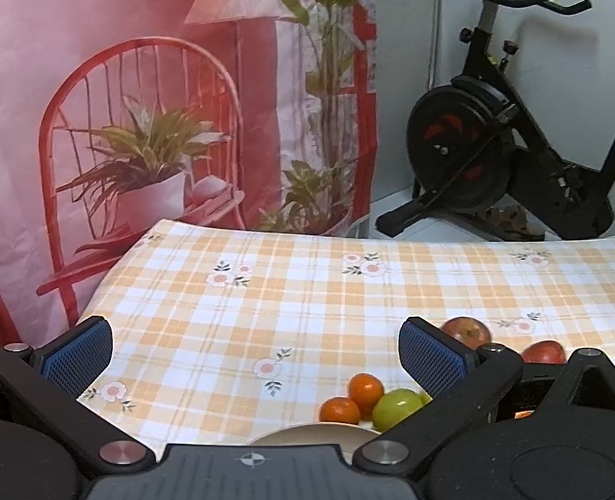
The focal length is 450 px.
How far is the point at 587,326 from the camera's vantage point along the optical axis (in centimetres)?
50.2

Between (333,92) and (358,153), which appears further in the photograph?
(358,153)

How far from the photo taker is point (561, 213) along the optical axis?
1.29 m

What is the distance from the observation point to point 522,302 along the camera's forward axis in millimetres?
554

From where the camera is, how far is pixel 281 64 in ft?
2.86

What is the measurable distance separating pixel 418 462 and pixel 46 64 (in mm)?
651

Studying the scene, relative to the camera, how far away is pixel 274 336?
1.692 feet

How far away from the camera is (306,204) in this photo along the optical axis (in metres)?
1.10

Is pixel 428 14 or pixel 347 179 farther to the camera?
pixel 428 14

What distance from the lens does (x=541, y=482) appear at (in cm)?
5.2

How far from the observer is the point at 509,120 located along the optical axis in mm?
1301

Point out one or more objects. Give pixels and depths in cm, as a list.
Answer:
- tablecloth [324,277]: 61.1 cm
- green apple [395,410]: 37.9 cm
- pink printed backdrop [85,51]: 54.5 cm

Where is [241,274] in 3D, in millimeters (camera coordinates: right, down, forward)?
(-92, 34, 619)

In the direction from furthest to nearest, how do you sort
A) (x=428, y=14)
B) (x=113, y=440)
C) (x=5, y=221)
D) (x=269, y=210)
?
(x=428, y=14), (x=269, y=210), (x=5, y=221), (x=113, y=440)

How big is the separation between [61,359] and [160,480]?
7.1 centimetres

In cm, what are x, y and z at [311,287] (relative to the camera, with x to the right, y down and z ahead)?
(0.6, 5.0, 59.3)

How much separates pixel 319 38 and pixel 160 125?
44.9 cm

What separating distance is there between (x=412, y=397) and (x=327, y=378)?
0.345 feet
